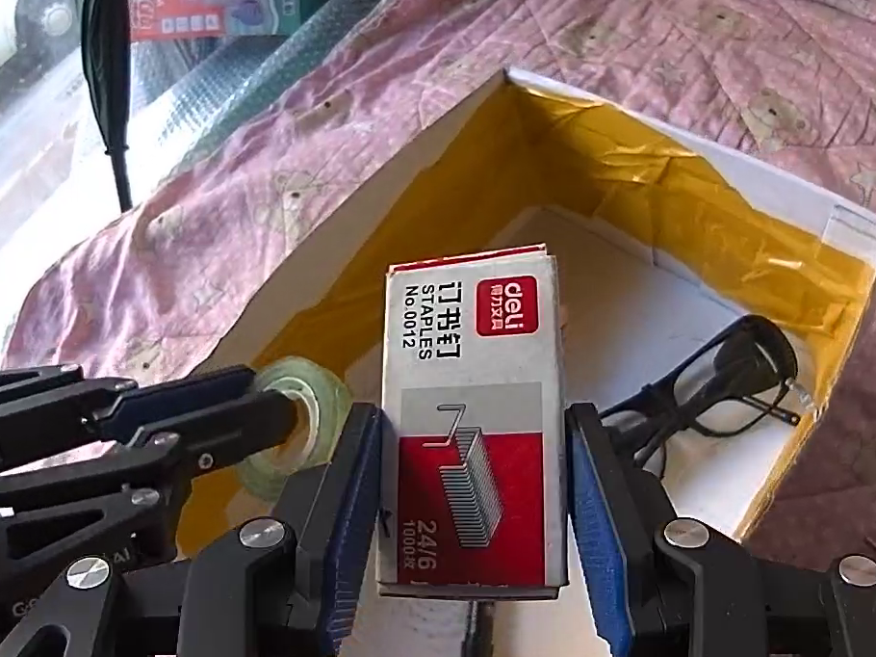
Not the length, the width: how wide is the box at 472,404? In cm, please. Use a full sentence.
The estimated width of the box at 472,404 is 3.5 cm.
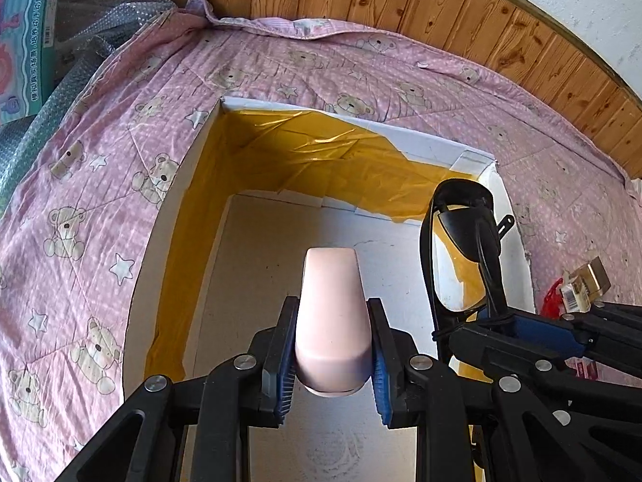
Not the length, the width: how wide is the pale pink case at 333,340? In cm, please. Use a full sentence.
The estimated width of the pale pink case at 333,340 is 2.3 cm.
